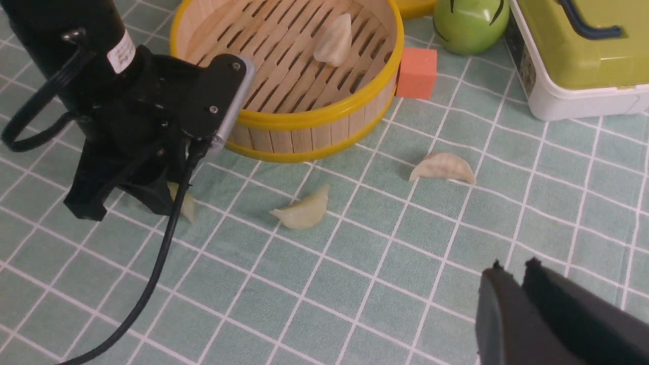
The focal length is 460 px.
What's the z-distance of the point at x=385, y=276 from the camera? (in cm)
38.6 centimetres from the camera.

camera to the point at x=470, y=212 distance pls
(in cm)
That's 41.5 centimetres.

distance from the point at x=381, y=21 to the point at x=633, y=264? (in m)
Just about 0.324 metres.

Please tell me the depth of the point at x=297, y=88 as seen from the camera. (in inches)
I'd say 17.9 inches.

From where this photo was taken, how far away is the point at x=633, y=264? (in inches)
Maybe 15.3 inches.

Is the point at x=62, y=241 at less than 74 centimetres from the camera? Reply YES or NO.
YES.

